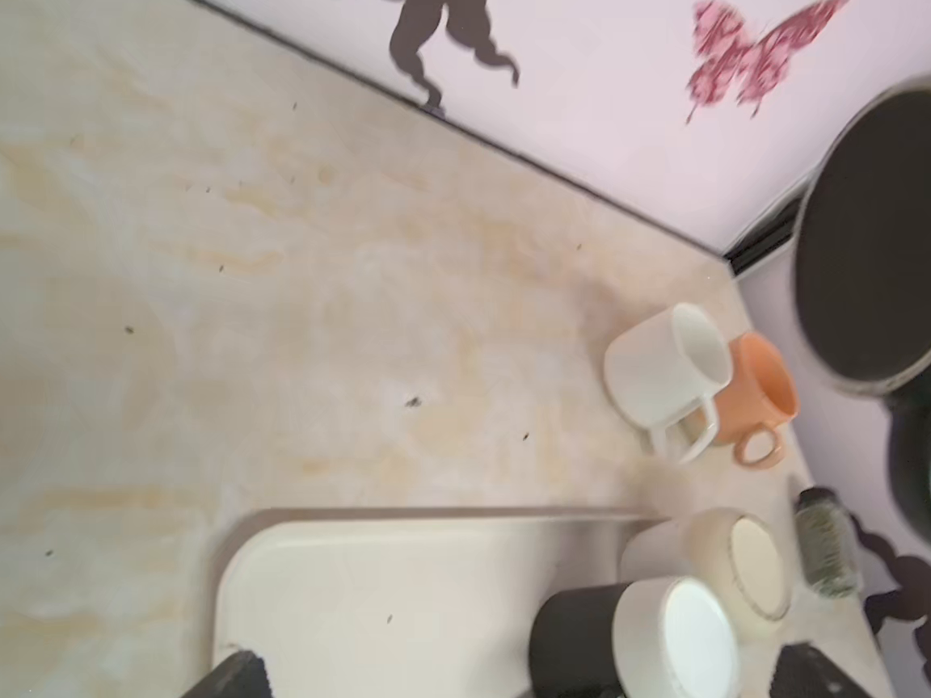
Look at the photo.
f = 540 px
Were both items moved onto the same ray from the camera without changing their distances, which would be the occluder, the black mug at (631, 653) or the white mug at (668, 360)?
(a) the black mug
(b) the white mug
(a) the black mug
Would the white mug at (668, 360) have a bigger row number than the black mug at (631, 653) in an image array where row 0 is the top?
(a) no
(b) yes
(a) no
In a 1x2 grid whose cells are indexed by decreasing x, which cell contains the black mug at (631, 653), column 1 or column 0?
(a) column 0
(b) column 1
(a) column 0
